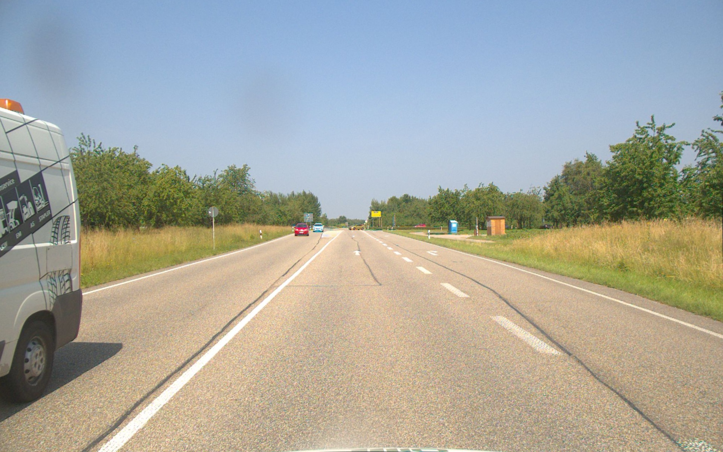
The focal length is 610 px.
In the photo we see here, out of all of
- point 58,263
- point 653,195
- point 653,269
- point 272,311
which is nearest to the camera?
point 58,263

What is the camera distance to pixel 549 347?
7779mm

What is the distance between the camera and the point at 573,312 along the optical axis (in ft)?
35.3

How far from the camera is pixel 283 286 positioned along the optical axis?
1562 centimetres

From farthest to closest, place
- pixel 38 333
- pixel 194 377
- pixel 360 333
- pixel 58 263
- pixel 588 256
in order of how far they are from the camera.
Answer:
1. pixel 588 256
2. pixel 360 333
3. pixel 194 377
4. pixel 58 263
5. pixel 38 333

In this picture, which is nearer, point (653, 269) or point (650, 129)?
point (653, 269)

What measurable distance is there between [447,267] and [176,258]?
12.9m

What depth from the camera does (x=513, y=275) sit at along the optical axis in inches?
739

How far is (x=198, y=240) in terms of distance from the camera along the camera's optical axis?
36747 millimetres

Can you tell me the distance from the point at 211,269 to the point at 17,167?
672 inches

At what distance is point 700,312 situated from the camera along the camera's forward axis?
10605mm

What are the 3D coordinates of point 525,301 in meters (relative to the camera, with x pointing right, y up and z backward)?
(3.19, -1.54, -12.30)

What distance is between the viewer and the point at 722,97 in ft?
79.6

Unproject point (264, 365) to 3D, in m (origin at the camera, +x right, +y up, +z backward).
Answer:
(-1.16, -1.53, -6.83)

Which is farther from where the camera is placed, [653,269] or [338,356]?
[653,269]

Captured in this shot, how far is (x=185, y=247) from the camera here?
3275cm

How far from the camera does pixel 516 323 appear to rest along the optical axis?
965 centimetres

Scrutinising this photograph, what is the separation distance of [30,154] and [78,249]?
3.81 feet

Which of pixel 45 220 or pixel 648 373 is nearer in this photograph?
pixel 45 220

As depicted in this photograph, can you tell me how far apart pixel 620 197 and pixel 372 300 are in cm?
3451

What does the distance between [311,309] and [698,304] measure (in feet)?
22.9

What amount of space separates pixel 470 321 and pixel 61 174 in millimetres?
6465

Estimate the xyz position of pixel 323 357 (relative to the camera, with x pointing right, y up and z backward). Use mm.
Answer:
(-526, -1538, -7272)
